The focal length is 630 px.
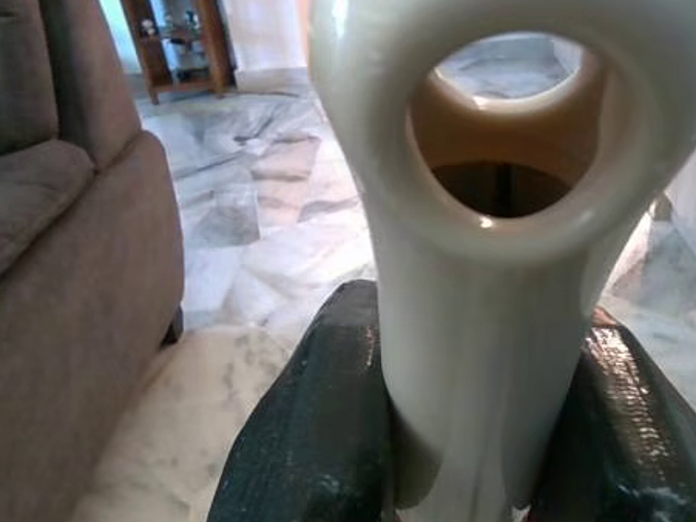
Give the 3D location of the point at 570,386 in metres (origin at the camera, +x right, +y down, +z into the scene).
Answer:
(0.024, 0.013, 0.065)

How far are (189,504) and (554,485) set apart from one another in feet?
3.41

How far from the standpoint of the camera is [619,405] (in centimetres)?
6.1

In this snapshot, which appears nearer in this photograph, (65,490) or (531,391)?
(531,391)

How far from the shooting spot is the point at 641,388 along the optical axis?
0.212ft

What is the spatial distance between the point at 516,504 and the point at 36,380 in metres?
0.88

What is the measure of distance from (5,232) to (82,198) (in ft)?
0.45

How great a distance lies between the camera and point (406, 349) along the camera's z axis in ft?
0.21

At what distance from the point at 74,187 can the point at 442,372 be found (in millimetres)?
955

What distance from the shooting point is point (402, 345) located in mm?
63

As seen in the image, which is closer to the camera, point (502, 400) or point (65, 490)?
point (502, 400)

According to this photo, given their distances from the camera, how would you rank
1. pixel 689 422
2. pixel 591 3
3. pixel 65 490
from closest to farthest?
pixel 591 3 < pixel 689 422 < pixel 65 490

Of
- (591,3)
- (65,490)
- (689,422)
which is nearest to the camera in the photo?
(591,3)

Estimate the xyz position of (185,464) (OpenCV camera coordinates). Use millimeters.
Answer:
(-267, 338, 1078)

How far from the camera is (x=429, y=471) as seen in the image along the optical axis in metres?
0.07

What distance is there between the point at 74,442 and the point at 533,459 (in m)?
0.95

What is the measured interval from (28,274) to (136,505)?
1.357ft

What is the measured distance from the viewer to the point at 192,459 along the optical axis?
3.562 feet

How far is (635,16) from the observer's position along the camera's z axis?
49mm

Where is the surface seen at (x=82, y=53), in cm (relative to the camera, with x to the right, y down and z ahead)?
(-39.7, -31.3, 99.0)

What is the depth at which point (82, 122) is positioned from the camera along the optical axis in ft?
3.25

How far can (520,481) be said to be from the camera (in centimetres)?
7.2

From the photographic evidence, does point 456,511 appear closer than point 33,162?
Yes
